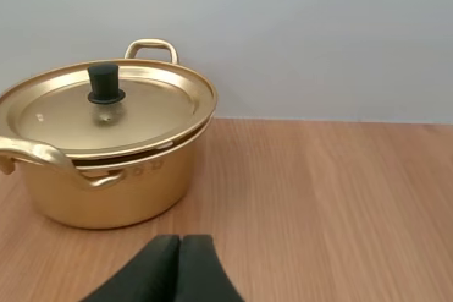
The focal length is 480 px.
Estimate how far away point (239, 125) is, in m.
0.492
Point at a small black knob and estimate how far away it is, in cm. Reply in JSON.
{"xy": [105, 84], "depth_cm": 34.6}
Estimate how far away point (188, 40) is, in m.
0.467
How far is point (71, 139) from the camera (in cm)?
31.3
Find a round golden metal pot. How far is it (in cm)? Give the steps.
Pixel: (110, 191)
Opposite edges: (21, 172), (216, 104)
Apparent size = √((216 - 21)² + (172 - 104)²) = 207 px
True size ≈ 14.5 cm
Distance = focal length · true size / apparent size = 480 · 14.5 / 207 = 33.6 cm
